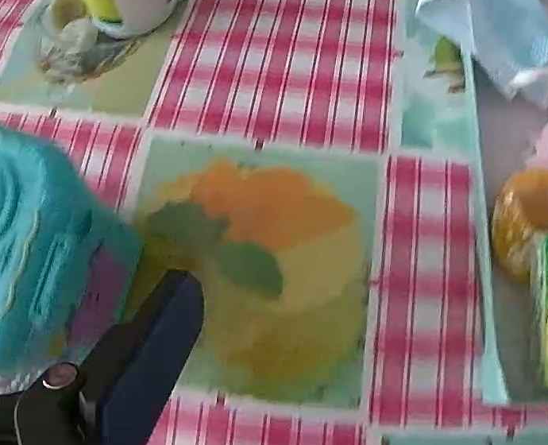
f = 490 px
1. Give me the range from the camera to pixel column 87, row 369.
83 mm
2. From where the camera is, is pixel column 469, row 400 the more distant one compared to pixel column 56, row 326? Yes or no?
yes
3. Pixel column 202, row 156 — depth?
237 mm
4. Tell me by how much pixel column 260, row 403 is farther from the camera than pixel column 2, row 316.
68 mm
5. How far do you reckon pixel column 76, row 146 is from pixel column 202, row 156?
73 mm
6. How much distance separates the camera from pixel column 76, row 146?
247 mm
